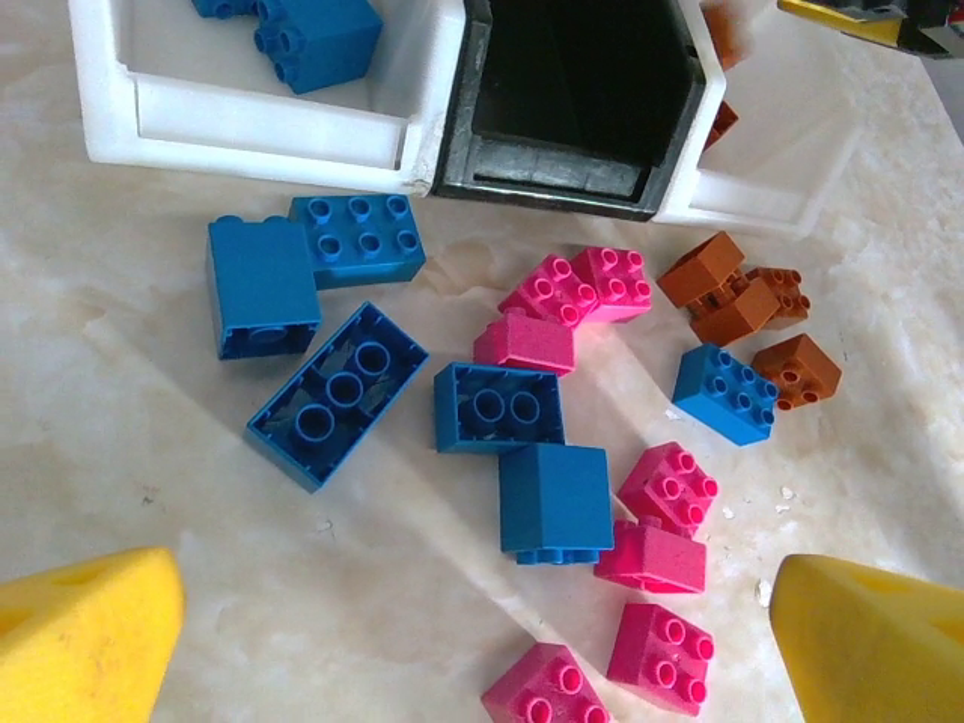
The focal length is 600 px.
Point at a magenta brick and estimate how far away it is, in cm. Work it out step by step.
Location: (613, 271)
Opposite edges: (604, 247), (620, 321)
Span in the image = sqrt((620 - 604)^2 + (321 - 247)^2) = 76 px
True span: about 3.7 cm
Distance = focal length * true span / span in the image = 600 * 3.7 / 76 = 29.2 cm
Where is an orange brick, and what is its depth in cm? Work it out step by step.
Location: (805, 375)
Opposite edges: (780, 342), (817, 401)
Span in the image = sqrt((817 - 780)^2 + (401 - 342)^2) = 70 px
True span: about 3.6 cm
Distance = focal length * true span / span in the image = 600 * 3.6 / 70 = 30.9 cm
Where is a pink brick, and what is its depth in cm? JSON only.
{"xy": [544, 689], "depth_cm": 20.4}
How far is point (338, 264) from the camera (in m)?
0.223
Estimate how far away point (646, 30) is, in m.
0.284
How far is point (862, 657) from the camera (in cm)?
7.4
